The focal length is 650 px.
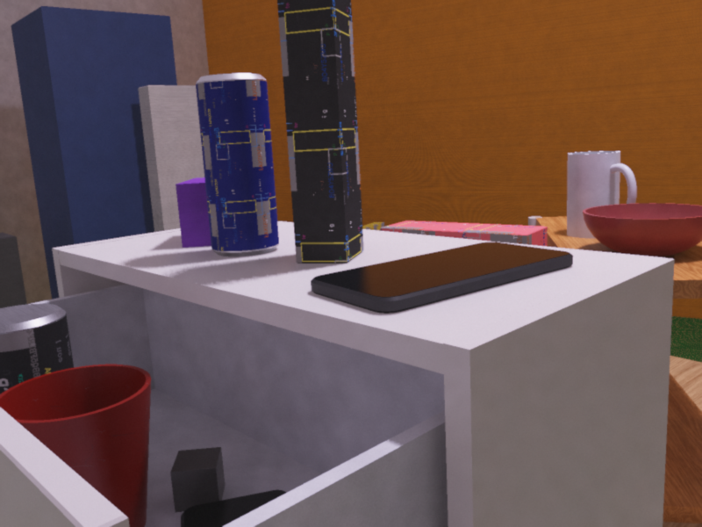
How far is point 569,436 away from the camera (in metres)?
0.326

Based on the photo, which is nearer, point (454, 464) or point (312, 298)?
point (454, 464)

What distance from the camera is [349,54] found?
0.448 meters

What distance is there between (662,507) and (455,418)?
0.249m

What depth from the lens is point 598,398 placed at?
345 millimetres

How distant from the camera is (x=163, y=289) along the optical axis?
441mm

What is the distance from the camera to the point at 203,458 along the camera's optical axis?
0.430 meters

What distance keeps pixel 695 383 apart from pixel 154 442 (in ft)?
2.729

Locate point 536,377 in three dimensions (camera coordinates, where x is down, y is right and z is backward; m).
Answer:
(0.052, 0.085, -0.296)

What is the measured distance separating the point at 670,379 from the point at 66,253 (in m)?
0.848

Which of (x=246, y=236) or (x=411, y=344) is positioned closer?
(x=411, y=344)

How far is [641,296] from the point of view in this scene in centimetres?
37.0

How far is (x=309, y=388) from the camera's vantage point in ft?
1.484

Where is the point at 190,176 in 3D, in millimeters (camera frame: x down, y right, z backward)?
(-342, -627, -2533)

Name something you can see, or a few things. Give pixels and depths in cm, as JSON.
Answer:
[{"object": "block", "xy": [197, 478], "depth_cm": 41.8}, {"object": "can", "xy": [238, 163], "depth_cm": 47.5}, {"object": "bowl", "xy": [646, 230], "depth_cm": 67.7}, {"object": "cup", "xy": [95, 436], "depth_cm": 35.7}]

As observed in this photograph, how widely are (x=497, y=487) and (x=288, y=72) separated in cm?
28.6

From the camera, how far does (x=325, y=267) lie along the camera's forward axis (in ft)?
1.427
